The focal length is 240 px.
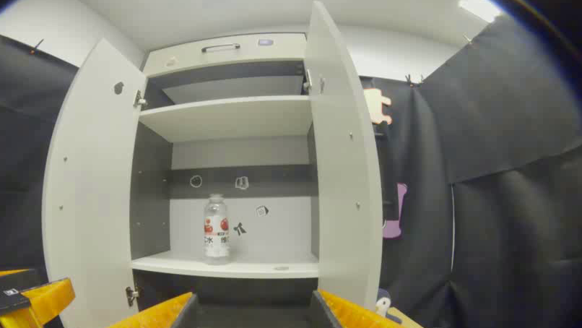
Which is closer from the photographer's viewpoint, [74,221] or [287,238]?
[74,221]

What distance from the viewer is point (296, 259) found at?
63.4 cm

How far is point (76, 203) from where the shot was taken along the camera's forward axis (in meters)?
0.283

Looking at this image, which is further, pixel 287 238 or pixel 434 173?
pixel 434 173

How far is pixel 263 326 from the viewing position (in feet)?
1.762

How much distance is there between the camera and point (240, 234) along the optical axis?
2.478 ft

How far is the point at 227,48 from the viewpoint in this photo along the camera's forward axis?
1.981ft

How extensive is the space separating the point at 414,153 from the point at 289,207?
77.5 centimetres

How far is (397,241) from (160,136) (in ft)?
3.767

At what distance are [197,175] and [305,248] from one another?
493mm

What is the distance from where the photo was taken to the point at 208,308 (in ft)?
2.054

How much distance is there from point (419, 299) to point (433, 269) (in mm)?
195

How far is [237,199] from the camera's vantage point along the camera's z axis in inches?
30.95

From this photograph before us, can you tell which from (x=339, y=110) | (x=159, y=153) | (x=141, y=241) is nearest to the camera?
(x=339, y=110)

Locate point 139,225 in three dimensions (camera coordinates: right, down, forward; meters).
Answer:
(-0.419, 0.182, 0.520)

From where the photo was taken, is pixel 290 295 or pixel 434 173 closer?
pixel 290 295

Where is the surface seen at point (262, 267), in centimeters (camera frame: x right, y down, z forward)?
(-6.5, 29.1, 51.9)

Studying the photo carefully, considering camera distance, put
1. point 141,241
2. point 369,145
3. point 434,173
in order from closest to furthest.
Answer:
point 369,145
point 141,241
point 434,173

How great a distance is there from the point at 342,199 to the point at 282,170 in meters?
0.499

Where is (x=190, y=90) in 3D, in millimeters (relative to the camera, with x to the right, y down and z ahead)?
(-325, -301, 709)

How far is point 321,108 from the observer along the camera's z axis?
1.512 ft

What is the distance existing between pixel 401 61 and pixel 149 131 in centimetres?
160.3

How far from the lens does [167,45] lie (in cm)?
60.9
